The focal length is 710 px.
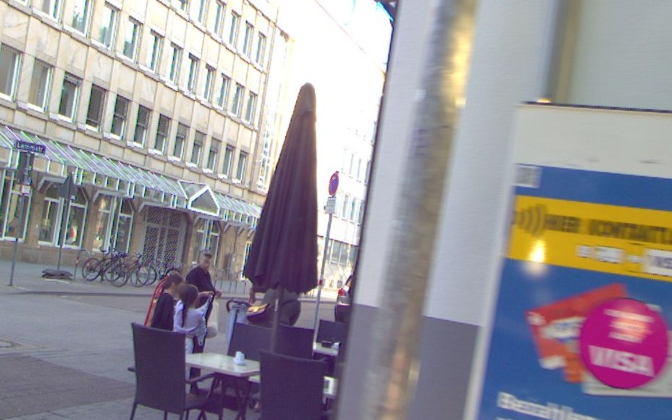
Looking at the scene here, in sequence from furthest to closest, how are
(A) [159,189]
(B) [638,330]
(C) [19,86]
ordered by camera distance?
(A) [159,189]
(C) [19,86]
(B) [638,330]

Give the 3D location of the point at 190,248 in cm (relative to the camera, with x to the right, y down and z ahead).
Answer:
(-696, 174, 3338)

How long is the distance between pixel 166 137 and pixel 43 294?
51.7ft

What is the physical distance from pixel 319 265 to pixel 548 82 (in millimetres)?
3145

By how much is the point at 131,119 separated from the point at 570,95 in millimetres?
27934

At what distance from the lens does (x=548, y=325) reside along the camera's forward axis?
5.57ft

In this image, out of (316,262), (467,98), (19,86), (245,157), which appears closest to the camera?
(467,98)

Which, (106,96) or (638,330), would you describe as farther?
(106,96)

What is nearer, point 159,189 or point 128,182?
point 128,182

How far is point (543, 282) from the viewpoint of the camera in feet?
5.61

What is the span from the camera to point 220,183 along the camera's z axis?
3535cm

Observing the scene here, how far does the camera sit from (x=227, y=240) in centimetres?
3646

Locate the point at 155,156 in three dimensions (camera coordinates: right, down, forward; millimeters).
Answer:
(-7725, -2175, 30065)

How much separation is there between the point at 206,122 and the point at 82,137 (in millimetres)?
8523

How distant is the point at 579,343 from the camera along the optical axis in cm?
167

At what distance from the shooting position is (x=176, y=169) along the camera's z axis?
31.8 m

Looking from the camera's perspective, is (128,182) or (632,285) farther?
(128,182)

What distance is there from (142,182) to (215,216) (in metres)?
4.78

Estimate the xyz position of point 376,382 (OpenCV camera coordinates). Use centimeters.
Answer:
(30, 129, 551)

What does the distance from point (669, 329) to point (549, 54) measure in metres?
0.98

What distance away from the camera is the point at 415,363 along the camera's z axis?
1228 centimetres

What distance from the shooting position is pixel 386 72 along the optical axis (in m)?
2.41

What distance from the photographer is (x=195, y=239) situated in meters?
33.7
